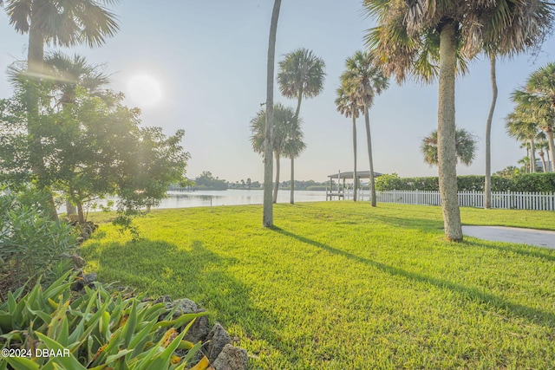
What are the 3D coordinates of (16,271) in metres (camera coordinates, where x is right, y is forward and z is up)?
(-2.22, 1.97, -0.74)

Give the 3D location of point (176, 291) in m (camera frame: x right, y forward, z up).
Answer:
(-1.21, 2.79, -1.28)

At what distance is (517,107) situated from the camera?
15.3 m

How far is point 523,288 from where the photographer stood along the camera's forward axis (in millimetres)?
2895

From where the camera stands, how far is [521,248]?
4457 millimetres

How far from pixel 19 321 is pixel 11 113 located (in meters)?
5.25

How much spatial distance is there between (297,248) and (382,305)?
2.48 meters

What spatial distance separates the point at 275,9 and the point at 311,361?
28.9ft

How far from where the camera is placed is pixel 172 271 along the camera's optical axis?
351 centimetres

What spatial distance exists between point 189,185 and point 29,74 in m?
4.90

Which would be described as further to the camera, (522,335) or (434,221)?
(434,221)

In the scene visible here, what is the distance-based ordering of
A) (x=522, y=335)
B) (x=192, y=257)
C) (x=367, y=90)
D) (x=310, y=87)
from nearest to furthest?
(x=522, y=335) < (x=192, y=257) < (x=367, y=90) < (x=310, y=87)

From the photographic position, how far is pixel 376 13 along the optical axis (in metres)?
6.09

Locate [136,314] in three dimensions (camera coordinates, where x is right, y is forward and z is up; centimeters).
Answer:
(-78, 129, -72)

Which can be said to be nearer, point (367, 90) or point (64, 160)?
point (64, 160)

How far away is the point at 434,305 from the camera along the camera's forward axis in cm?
254

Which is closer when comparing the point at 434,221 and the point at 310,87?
the point at 434,221

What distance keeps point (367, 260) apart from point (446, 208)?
101 inches

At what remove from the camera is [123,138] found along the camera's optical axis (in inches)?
195

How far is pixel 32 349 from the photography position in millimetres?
1066

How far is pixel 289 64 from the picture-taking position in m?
16.7

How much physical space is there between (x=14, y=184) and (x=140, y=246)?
252 cm

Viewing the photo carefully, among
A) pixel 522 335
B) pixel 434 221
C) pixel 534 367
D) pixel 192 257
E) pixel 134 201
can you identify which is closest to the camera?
pixel 534 367
